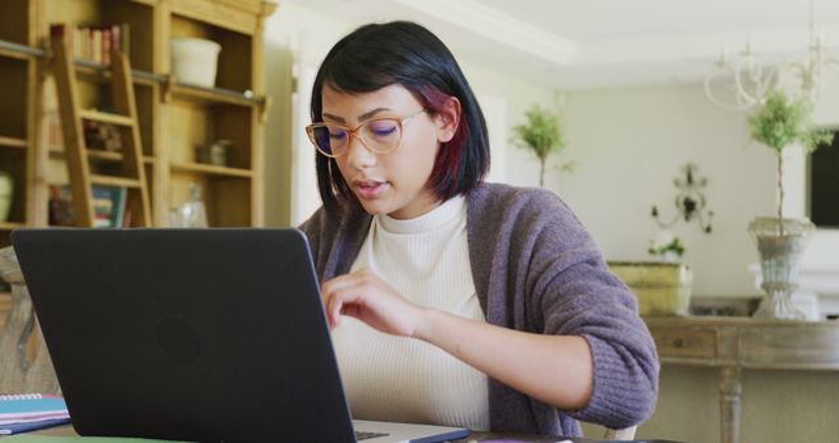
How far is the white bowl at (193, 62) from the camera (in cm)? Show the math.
Edges: (170, 49), (221, 49)
True span ≈ 24.0 cm
Span in pixels = 221 - 170 = 51 px
Focal length ≈ 1160 px
Distance = focal length * true span / span in pixels = 1160 * 24.0 / 51 = 545.9 cm
